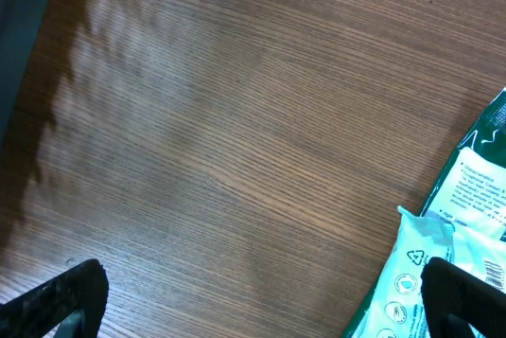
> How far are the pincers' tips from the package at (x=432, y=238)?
13.2 cm
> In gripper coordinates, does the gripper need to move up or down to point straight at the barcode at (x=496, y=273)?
down
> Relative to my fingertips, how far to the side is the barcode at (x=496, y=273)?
13.8 cm to the right
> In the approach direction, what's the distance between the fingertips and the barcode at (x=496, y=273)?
6.6 cm
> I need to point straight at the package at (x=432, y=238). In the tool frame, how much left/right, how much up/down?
9.9 cm to the right and 4.5 cm down
